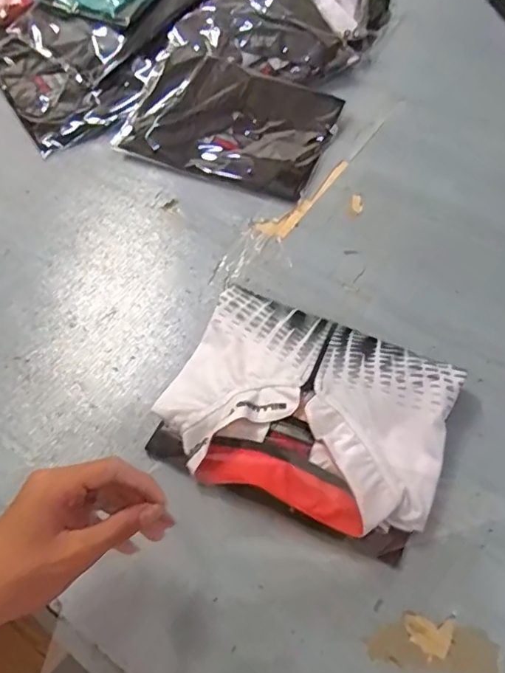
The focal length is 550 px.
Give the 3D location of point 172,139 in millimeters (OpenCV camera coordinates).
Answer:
(-101, -249, 690)

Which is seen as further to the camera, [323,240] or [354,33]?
[354,33]

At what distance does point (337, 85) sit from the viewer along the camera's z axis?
0.757 meters

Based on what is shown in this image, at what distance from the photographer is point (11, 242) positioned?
1.992 ft

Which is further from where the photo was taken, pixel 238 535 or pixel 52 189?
pixel 52 189

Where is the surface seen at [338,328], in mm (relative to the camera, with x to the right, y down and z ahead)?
(78, -8, 497)

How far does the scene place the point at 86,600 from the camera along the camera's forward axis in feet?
1.333

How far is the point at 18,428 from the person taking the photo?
19.37 inches

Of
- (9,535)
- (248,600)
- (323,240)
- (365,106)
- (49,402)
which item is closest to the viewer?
(9,535)

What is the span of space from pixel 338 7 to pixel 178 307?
0.536m

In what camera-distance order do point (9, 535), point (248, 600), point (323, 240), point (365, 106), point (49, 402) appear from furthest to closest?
point (365, 106) > point (323, 240) > point (49, 402) > point (248, 600) > point (9, 535)

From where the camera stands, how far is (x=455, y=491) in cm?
44.4

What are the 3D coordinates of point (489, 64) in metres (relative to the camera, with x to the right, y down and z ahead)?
(0.341, -0.391, 0.790)

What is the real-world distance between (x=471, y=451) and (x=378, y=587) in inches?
5.53

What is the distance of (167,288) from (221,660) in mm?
342

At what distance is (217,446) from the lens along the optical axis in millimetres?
449

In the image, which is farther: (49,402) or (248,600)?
(49,402)

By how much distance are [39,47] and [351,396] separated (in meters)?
0.698

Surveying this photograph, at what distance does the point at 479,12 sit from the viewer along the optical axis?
0.868 m

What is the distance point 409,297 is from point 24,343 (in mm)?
387

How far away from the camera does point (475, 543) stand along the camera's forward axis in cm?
42.2

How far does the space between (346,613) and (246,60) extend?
693 millimetres

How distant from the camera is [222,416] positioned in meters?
0.457
